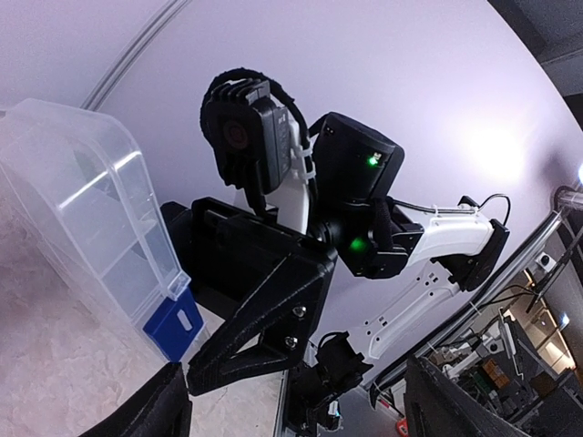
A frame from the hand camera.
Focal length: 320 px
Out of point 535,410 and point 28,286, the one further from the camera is point 535,410.
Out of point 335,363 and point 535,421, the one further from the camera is point 535,421.
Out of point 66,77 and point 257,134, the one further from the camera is point 66,77.
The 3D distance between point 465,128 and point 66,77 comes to 88 centimeters.
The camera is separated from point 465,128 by 63 centimeters.
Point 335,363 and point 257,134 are 46 centimeters apart.
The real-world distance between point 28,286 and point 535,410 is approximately 384 centimeters.
